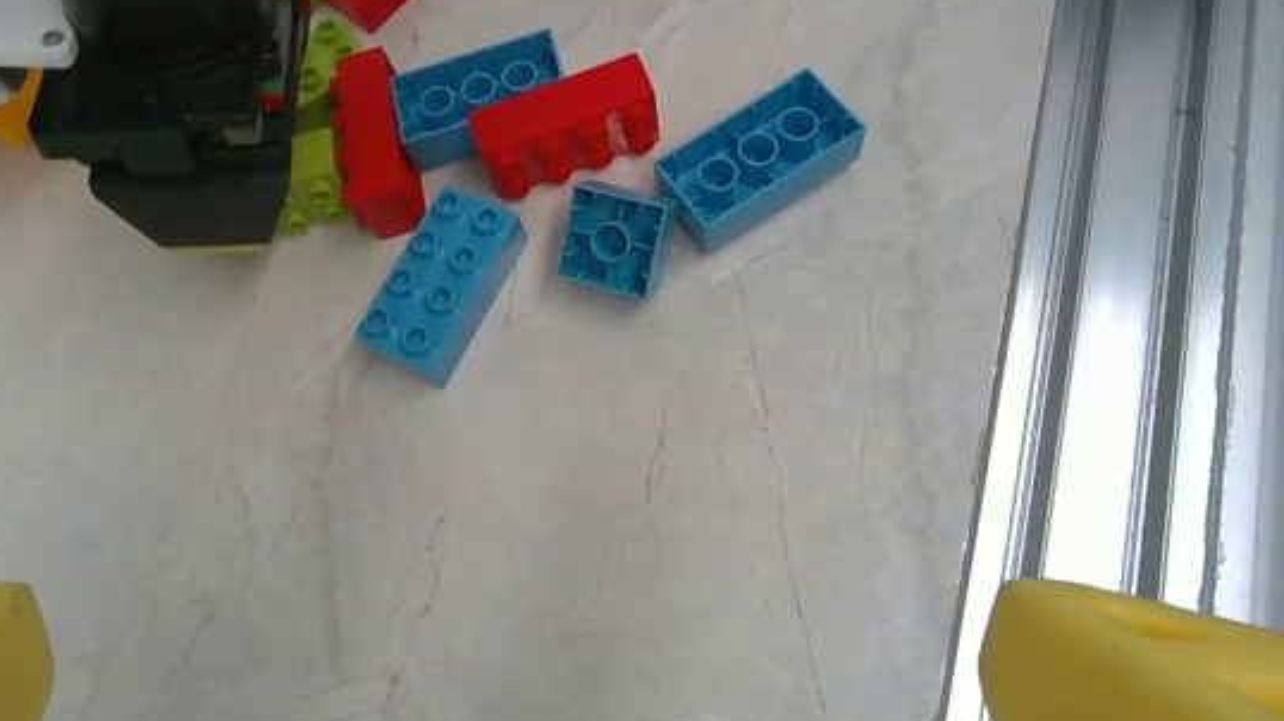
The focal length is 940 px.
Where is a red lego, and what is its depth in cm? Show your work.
Position in the image: (559, 130)
Edges: (483, 159), (655, 96)
Span in pixels = √((655 − 483)² + (159 − 96)²) = 183 px
Real span ≈ 6.3 cm
Distance = focal length × real span / span in pixels = 940 × 6.3 / 183 = 32.4 cm
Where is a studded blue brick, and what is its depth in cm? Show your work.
Position in the image: (619, 227)
Edges: (568, 229), (668, 252)
Span in pixels = √((668 − 568)² + (252 − 229)²) = 103 px
Real span ≈ 3.3 cm
Distance = focal length × real span / span in pixels = 940 × 3.3 / 103 = 30.1 cm
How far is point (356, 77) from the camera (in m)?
0.348
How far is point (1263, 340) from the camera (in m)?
0.276
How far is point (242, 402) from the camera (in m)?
0.337
